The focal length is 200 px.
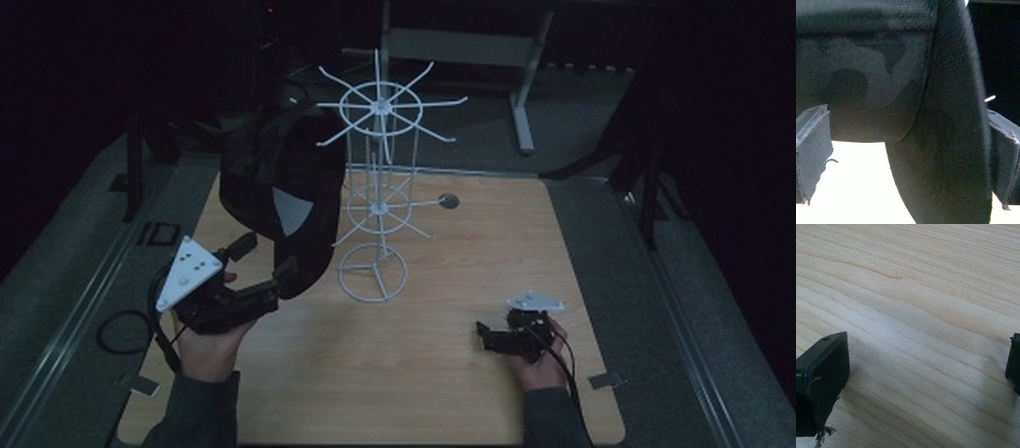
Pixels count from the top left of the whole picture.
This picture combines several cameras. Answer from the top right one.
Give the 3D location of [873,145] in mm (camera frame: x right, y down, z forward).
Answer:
(-86, 83, 503)

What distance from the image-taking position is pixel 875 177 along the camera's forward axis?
409 mm

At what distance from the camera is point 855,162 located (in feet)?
1.432

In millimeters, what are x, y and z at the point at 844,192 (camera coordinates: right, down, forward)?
(-119, 151, 364)

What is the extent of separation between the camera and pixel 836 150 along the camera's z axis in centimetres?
46.1

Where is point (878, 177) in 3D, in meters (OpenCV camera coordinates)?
(-0.061, 0.135, 0.410)

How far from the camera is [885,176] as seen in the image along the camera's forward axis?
1.363ft

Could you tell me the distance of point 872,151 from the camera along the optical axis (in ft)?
1.574

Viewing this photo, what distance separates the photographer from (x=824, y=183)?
37.3 cm

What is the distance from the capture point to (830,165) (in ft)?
1.365

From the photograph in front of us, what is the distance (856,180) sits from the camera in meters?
0.393

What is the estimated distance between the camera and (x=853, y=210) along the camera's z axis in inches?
13.23
